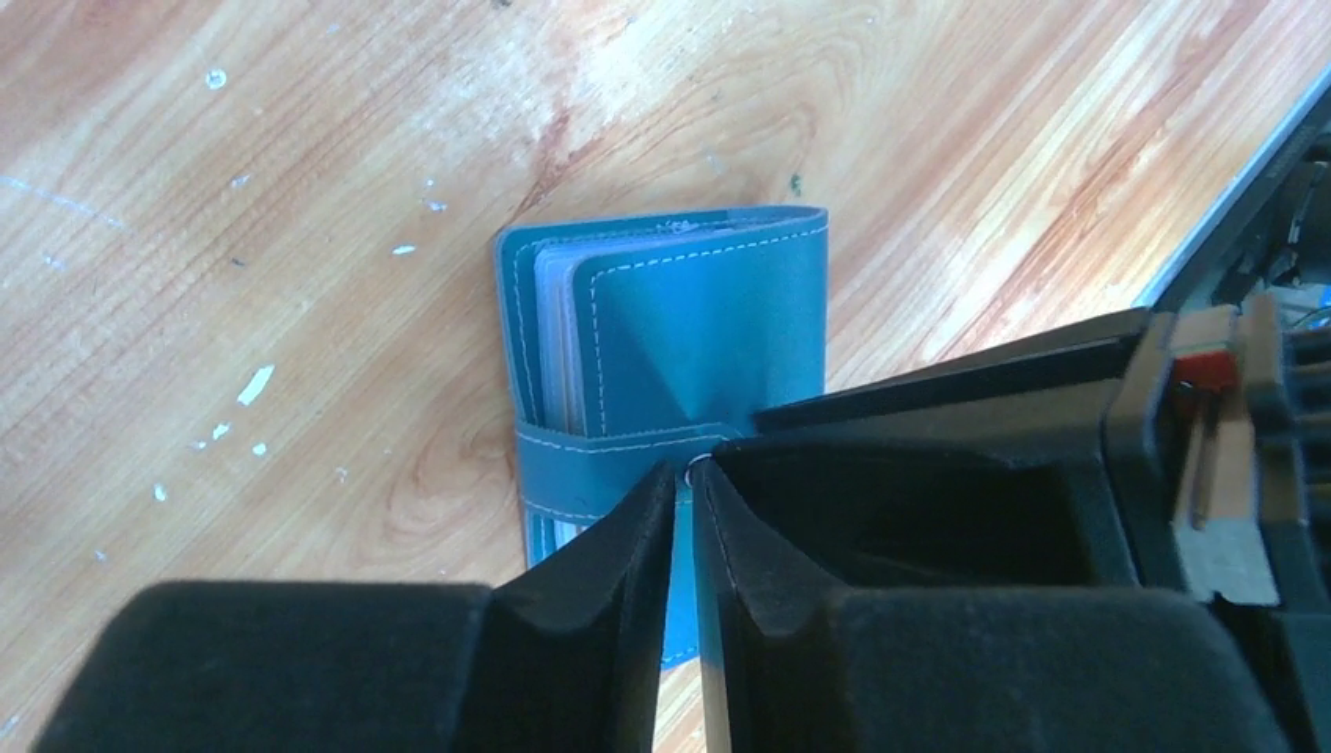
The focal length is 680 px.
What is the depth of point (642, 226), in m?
0.156
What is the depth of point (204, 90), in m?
0.112
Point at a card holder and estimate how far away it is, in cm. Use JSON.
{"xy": [663, 306], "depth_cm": 14.2}
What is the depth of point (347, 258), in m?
0.131
